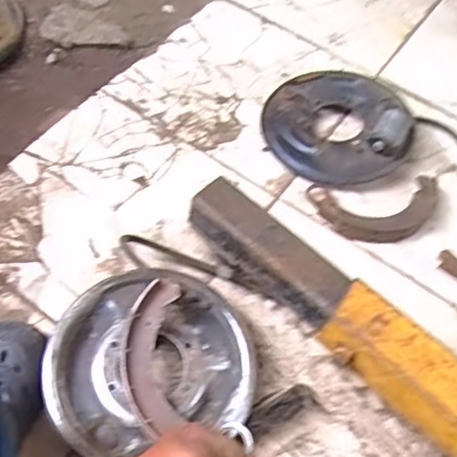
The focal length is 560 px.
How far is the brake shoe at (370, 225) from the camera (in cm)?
93.8
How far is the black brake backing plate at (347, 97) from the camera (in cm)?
103.0
